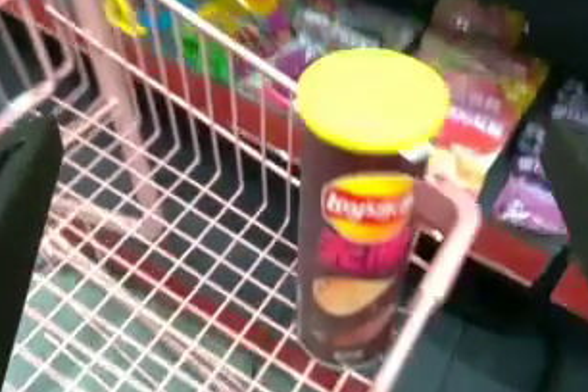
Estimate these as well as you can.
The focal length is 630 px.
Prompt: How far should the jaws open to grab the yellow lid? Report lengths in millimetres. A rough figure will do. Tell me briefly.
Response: 70 millimetres or so.

